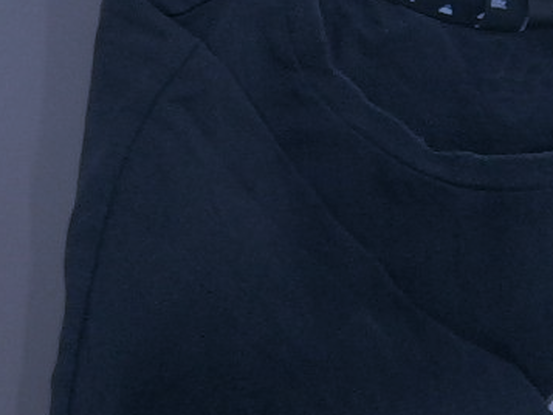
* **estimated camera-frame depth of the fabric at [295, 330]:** 279 mm
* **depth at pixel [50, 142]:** 280 mm
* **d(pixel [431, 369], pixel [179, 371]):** 101 mm
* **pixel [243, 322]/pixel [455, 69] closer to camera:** pixel [243, 322]
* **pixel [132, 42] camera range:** 297 mm
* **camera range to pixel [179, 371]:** 266 mm
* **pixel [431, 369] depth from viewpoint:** 290 mm
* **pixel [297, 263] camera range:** 287 mm
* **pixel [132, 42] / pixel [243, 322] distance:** 123 mm
